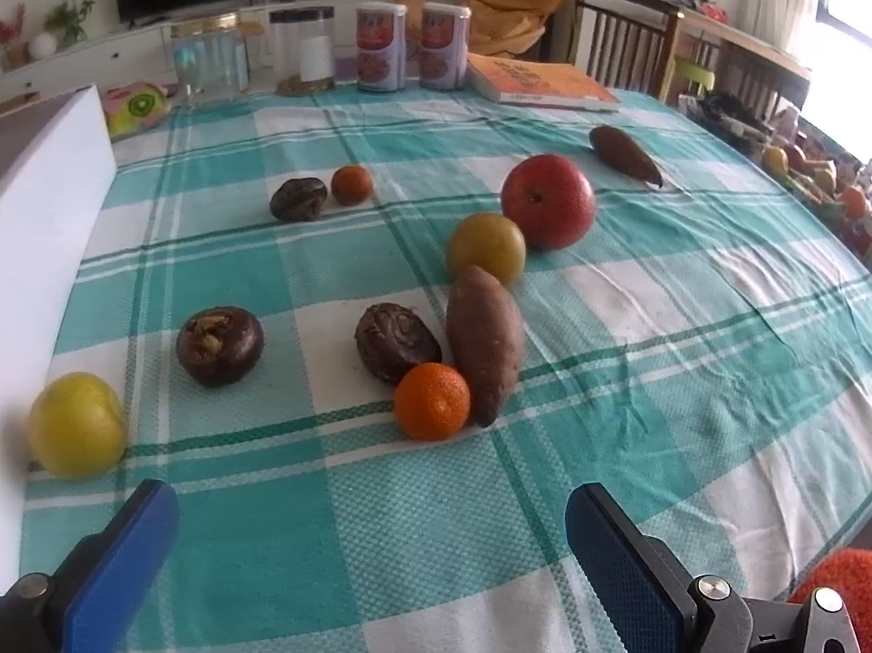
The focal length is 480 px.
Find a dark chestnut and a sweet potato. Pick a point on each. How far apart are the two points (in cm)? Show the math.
Dark chestnut: at (218, 345), depth ≈ 22.0 cm
Sweet potato: at (483, 324), depth ≈ 22.0 cm
Gap in the image plane ≈ 12.6 cm
Depth gap = 22.0 - 22.0 = 0.0 cm
Distance = sqrt(gap in the image plane^2 + depth gap^2) = sqrt(12.6^2 + 0.0^2) = 12.6 cm
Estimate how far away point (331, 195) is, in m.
0.362
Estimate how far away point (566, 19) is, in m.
1.850
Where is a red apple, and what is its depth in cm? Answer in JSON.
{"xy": [548, 200], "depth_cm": 28.1}
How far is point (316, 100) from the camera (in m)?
0.523
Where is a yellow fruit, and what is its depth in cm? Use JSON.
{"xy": [77, 422], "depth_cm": 17.1}
